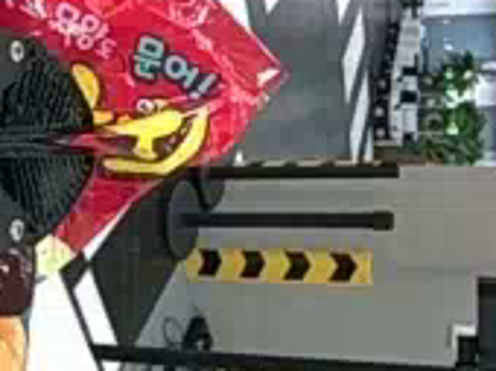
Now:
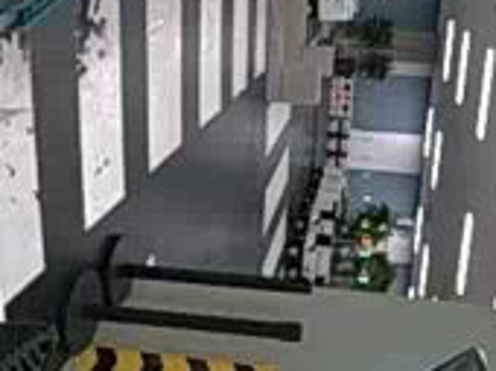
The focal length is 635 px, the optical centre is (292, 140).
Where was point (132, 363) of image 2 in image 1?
[236, 262]
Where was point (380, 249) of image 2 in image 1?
[467, 98]
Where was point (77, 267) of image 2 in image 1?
[171, 179]
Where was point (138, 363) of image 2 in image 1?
[241, 261]
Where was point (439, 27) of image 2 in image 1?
out of view
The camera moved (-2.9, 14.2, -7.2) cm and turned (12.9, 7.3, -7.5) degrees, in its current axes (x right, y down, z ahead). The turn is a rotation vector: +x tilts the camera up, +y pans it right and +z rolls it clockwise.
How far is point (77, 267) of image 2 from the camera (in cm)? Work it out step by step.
In image 1: (171, 179)
Lens distortion: small
Corrected for the turn = (171, 179) rotated by (-12.9, -7.3, 7.5) degrees = (64, 308)
Shift in y = 308 − 267 = 41 px
Pixels from centre = 308 − 140 = 168 px
Depth = (focal length × move down − pixels from centre × move ahead) / shift = (635 × 14.2 − 168 × (-7.2)) / 41 = (9017 − (-1209.6)) / 41 = 10226.6 / 41 = 249.4 cm
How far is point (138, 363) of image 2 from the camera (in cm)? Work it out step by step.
In image 1: (241, 261)
Lens distortion: small
Corrected for the turn = (241, 261) rotated by (-12.9, -7.3, 7.5) degrees = (124, 408)
Shift in y = 408 − 363 = 45 px
Pixels from centre = 408 − 140 = 268 px
Depth = (focal length × move down − pixels from centre × move ahead) / shift = (635 × 14.2 − 268 × (-7.2)) / 45 = (9017 − (-1929.6)) / 45 = 10946.6 / 45 = 243.3 cm
